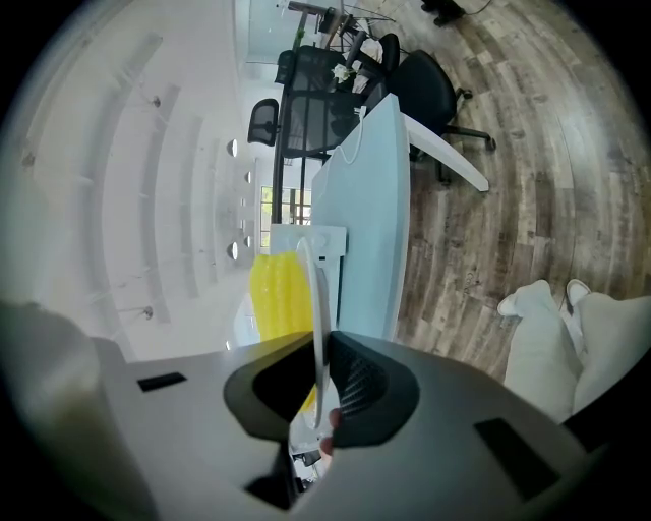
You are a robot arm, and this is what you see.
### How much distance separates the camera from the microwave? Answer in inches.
I don't see a microwave.

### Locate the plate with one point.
317,304

